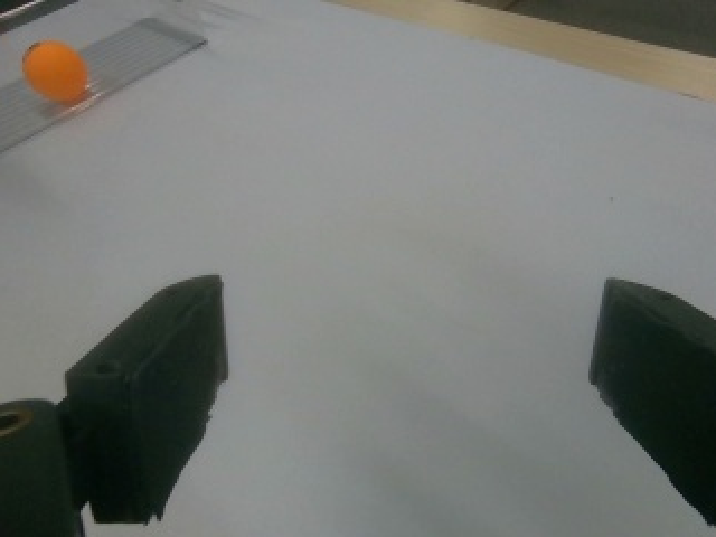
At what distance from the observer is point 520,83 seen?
13.03 inches

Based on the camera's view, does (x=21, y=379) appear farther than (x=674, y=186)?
No

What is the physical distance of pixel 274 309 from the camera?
0.754ft

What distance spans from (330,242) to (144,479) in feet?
0.632

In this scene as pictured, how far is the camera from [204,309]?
83 mm

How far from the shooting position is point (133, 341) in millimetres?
71

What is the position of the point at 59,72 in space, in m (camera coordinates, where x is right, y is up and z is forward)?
(-0.213, 0.140, 0.347)

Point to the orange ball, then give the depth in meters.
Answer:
(54,70), 0.345 meters

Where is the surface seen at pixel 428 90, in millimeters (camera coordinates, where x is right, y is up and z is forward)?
(49, 123, 336)

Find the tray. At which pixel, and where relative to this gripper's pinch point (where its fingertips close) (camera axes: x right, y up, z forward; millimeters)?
(115,61), offset (-212, 179, 292)

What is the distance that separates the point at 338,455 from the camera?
0.183 m

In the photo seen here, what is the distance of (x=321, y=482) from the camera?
178 millimetres

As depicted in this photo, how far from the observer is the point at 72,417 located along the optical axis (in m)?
0.064

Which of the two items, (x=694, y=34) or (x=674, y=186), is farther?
(x=694, y=34)

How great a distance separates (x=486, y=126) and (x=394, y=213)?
0.312ft

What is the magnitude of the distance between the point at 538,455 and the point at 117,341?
15.7 centimetres

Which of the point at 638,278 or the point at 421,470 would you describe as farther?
the point at 638,278

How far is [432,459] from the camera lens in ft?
0.588

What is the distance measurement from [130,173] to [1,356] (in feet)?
0.431
